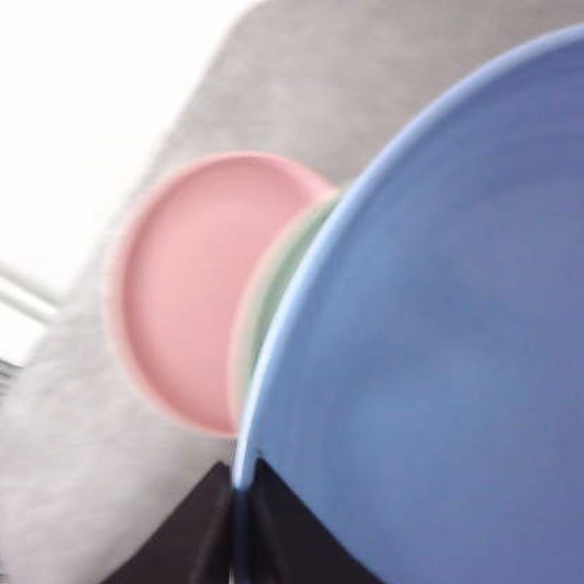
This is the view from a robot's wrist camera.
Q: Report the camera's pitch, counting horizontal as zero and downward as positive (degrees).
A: 40 degrees
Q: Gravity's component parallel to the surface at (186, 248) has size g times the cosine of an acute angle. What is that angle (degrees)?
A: 11 degrees
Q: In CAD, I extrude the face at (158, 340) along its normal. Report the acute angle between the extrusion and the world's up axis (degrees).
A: 84 degrees
